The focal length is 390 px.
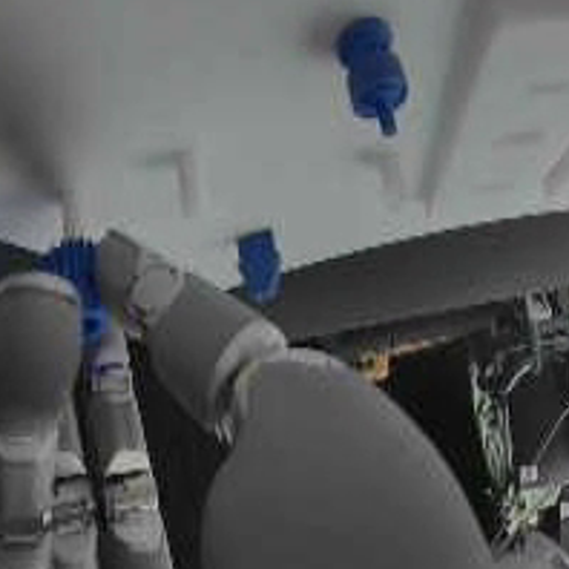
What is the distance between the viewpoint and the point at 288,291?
0.342 m

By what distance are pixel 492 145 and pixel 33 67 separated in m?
0.144

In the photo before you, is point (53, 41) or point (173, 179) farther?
point (173, 179)

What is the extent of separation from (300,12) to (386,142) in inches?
2.55

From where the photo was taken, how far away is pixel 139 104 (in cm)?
9.6

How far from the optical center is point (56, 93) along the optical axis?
81 mm

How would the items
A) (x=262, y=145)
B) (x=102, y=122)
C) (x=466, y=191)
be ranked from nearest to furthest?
(x=102, y=122), (x=262, y=145), (x=466, y=191)

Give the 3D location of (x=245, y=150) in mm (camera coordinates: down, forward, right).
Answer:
(-36, 129, -12)

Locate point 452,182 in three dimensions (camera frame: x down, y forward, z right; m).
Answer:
(-0.037, 0.165, 0.072)

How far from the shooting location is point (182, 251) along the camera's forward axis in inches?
7.47

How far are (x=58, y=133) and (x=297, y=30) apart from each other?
0.064m

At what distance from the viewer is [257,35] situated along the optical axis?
0.288 ft

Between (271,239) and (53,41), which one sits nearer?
(53,41)

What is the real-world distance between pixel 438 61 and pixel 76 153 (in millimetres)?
104

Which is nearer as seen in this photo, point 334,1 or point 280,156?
point 334,1

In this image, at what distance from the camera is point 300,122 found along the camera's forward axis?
0.398 ft

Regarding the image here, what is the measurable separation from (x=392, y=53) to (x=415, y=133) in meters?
0.049

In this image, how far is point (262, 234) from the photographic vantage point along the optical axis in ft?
0.624

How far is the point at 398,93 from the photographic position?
9.0 cm

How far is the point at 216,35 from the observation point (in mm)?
84

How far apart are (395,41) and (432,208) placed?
0.363 ft

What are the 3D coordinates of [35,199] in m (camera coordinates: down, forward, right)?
(-0.027, 0.112, -0.080)

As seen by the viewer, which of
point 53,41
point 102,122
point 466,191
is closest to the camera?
point 53,41
